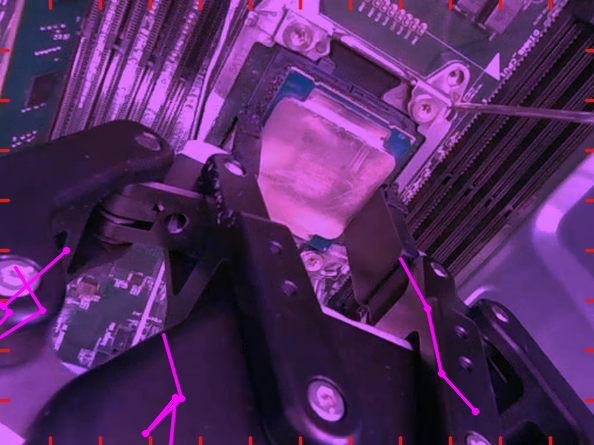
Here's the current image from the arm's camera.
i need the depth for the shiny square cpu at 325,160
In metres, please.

0.143 meters.

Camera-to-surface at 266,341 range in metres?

0.069 meters.

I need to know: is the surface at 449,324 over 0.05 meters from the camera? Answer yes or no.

Yes.

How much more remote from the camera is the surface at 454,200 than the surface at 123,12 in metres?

0.042 meters.

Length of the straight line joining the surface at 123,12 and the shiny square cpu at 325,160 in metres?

0.072 meters.

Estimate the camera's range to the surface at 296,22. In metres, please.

0.132 meters.

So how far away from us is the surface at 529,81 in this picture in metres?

0.149 meters.

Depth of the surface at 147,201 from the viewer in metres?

0.098 meters.

